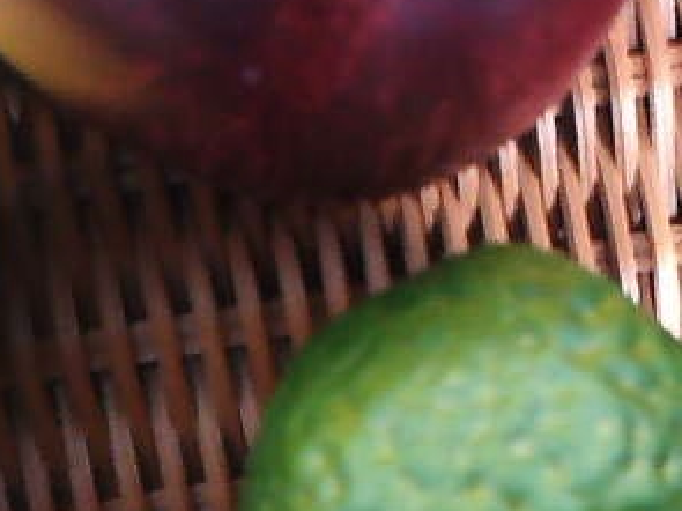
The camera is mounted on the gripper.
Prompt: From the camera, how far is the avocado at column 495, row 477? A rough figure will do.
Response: 0.08 meters

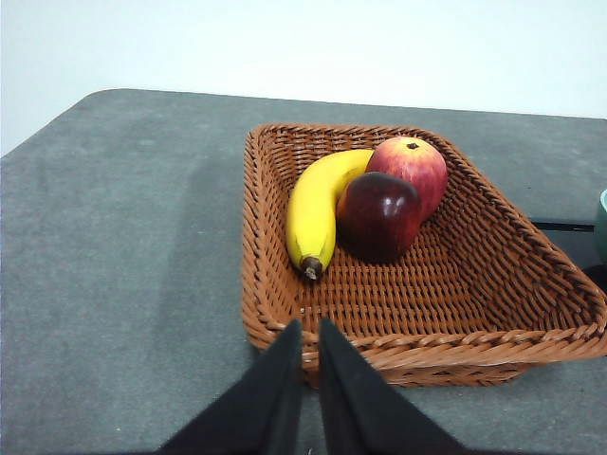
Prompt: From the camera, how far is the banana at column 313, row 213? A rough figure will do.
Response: 0.31 meters

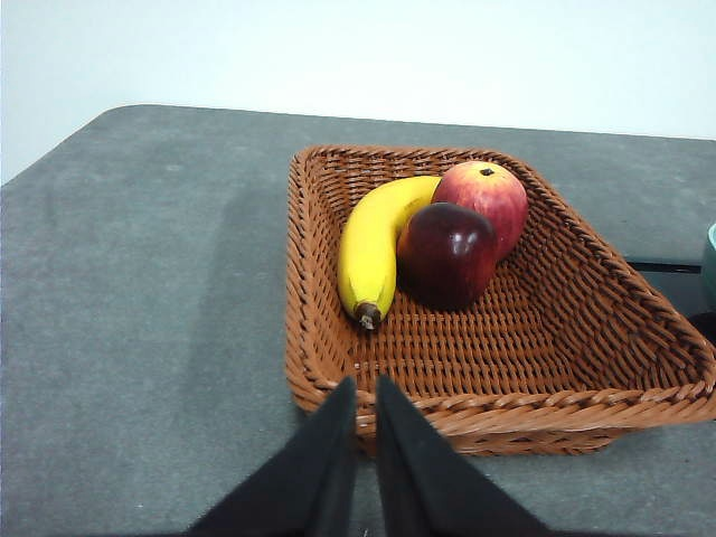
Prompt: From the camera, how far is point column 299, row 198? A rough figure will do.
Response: 0.34 meters

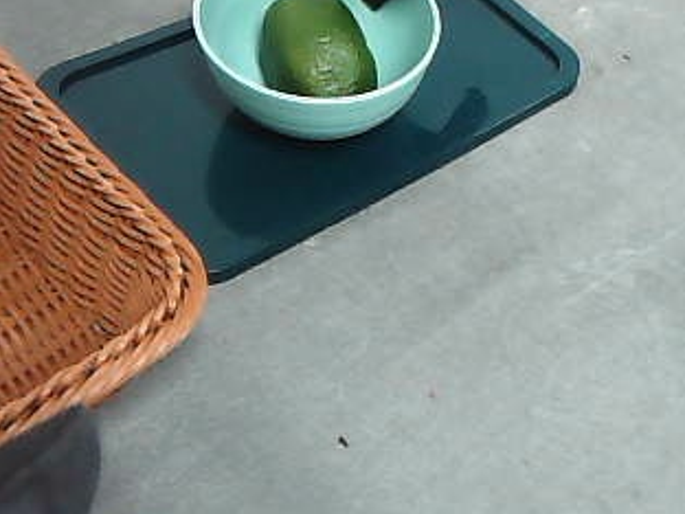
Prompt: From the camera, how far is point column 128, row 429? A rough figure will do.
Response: 0.43 meters

